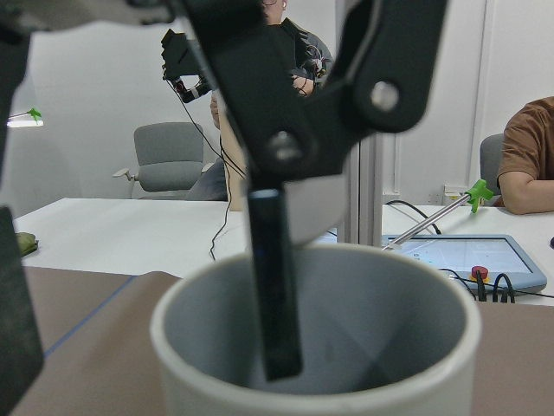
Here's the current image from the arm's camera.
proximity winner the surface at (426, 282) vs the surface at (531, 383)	The surface at (426, 282)
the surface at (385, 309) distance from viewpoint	13.6 centimetres
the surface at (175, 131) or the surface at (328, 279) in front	The surface at (328, 279)
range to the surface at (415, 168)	240.5 centimetres
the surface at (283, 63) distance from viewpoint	8.8 centimetres
